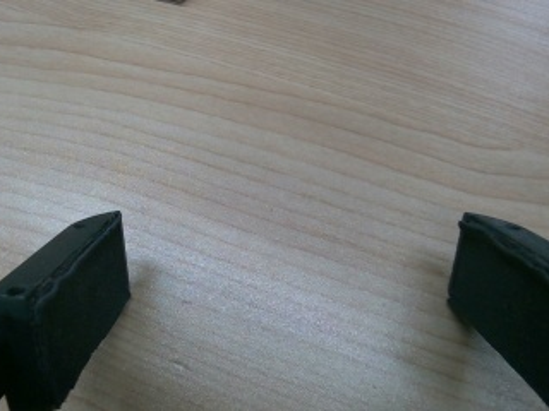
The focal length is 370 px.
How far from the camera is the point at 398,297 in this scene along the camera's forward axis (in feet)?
0.330

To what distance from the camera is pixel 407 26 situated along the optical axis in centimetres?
14.9

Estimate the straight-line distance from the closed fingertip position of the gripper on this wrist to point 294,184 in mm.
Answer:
14

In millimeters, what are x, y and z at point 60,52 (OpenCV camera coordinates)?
(-82, -59, 137)

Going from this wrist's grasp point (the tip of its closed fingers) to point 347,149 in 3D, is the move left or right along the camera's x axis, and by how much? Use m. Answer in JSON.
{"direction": "right", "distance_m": 0.020}

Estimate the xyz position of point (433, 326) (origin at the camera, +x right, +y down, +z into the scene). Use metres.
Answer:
(0.041, 0.031, 0.098)

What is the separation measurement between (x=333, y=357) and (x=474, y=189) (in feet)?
0.220

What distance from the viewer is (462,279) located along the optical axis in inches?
3.29

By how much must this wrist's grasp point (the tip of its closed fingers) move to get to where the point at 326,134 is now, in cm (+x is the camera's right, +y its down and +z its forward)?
(1.4, -3.0, 1.1)

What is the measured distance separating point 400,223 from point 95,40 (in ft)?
0.428

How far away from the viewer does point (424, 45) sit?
0.473 ft

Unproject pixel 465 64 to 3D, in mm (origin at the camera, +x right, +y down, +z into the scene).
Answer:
(70, -52, 140)

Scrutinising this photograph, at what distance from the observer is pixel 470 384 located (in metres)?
0.092

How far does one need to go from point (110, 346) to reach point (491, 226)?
92 mm

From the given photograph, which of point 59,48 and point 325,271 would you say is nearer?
point 325,271

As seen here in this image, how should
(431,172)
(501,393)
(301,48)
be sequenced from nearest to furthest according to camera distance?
(501,393) → (431,172) → (301,48)

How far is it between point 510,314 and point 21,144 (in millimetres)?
141

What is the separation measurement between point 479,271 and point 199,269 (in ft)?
0.219

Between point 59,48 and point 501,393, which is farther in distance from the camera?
point 59,48

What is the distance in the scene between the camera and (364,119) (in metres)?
0.127

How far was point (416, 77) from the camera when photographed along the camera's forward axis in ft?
0.448

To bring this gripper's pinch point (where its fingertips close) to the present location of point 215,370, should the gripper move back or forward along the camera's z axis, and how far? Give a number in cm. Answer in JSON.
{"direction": "back", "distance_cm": 2.2}

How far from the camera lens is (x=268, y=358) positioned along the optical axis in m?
0.092

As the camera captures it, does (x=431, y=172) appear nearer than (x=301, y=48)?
Yes

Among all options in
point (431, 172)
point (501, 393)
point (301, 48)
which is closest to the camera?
point (501, 393)

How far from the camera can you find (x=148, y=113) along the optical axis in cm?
12.5

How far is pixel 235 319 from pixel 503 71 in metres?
0.129
